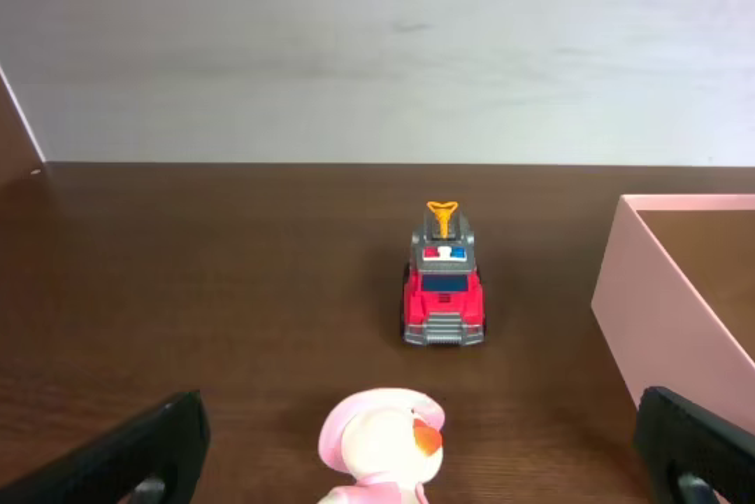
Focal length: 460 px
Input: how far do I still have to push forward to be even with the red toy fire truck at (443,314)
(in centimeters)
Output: 20.1
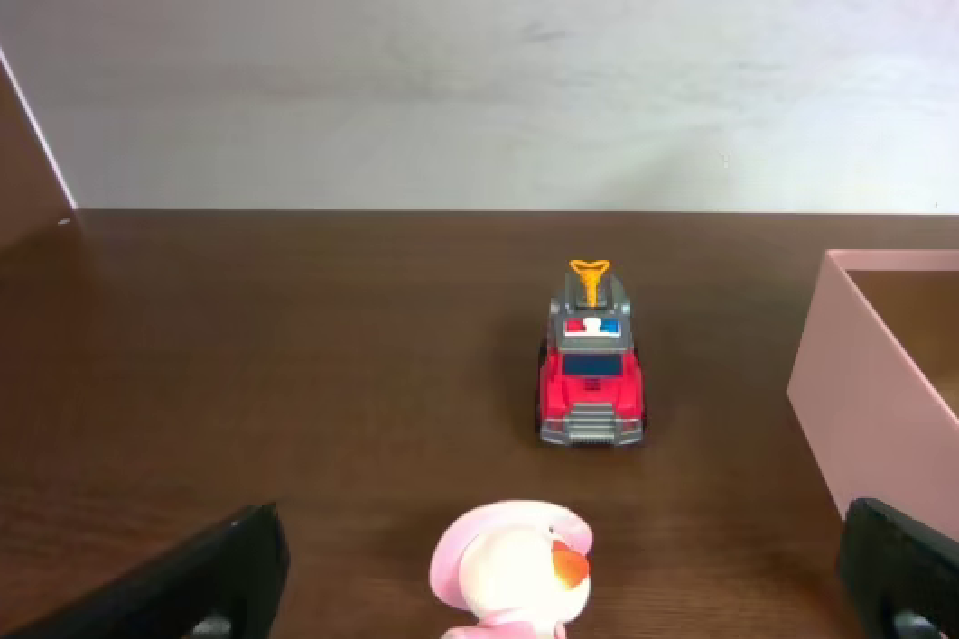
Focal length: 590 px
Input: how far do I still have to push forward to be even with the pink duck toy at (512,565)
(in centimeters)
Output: 9.4
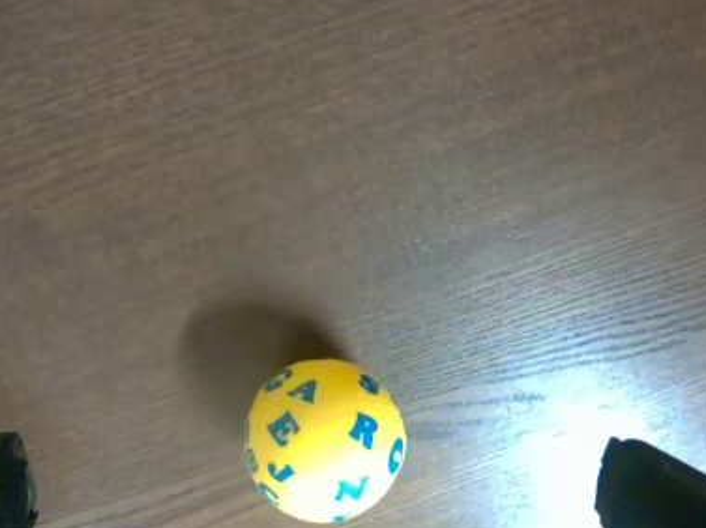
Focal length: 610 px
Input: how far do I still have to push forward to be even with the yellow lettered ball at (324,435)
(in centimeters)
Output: 10.6
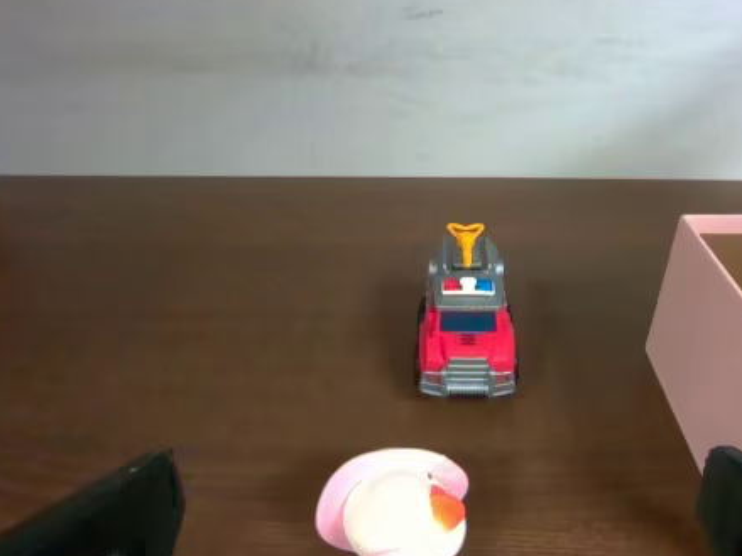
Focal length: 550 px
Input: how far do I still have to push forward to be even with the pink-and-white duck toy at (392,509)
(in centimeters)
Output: 9.4
